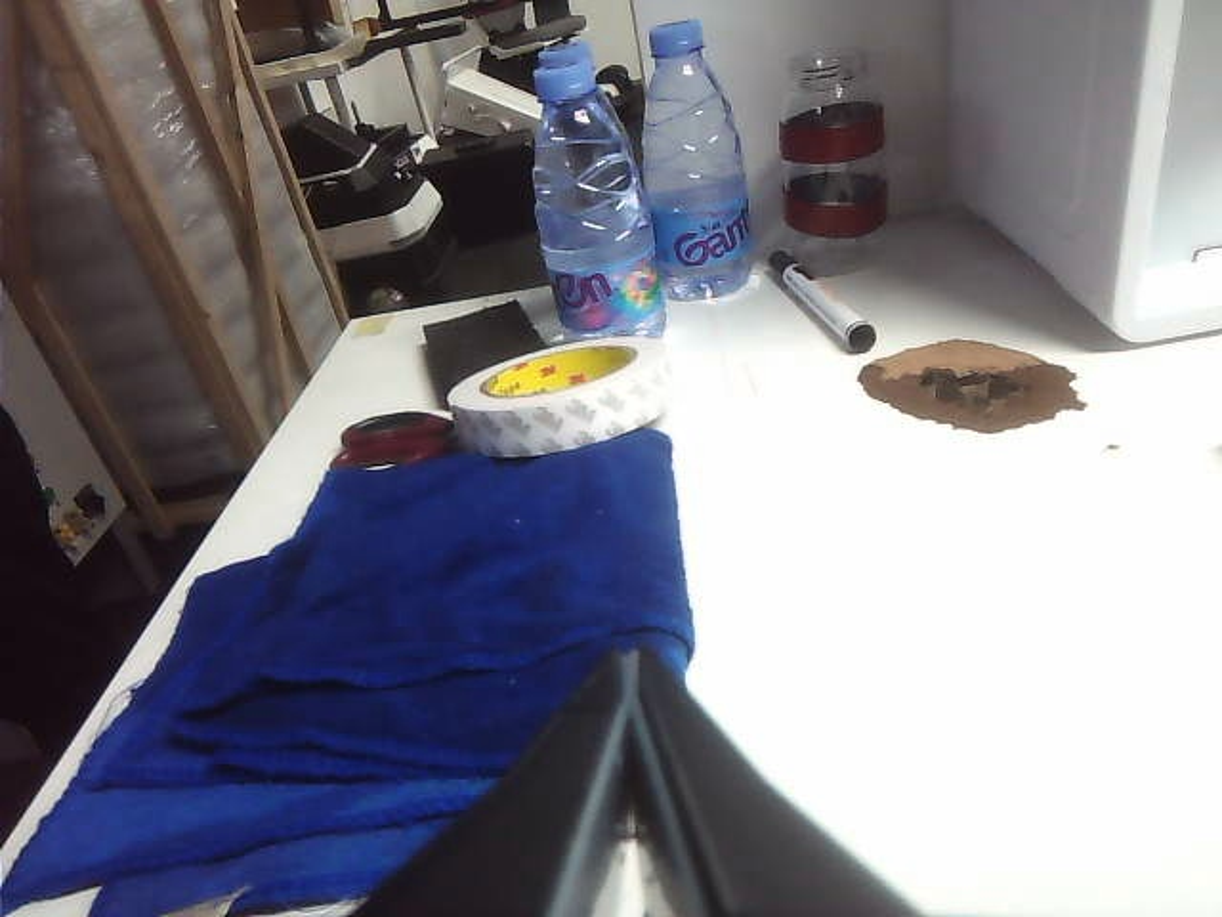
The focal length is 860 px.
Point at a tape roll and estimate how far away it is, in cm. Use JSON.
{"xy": [569, 396], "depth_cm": 41.6}
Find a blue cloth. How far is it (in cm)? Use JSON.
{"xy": [350, 679], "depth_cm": 32.8}
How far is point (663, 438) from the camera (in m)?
0.42
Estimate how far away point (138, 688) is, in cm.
38.3
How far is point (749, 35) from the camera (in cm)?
58.0
